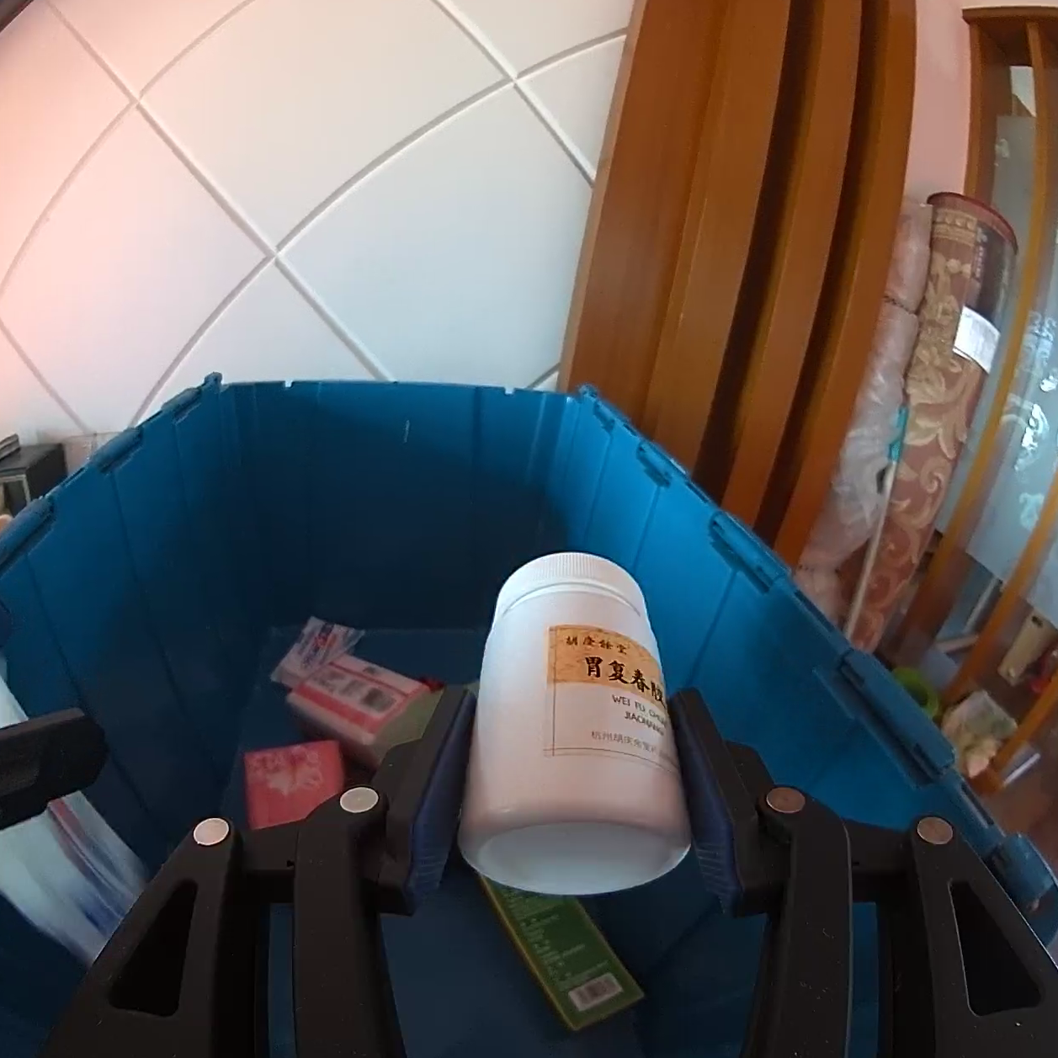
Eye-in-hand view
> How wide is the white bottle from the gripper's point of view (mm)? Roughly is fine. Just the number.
40
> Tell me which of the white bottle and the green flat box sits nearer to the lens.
white bottle
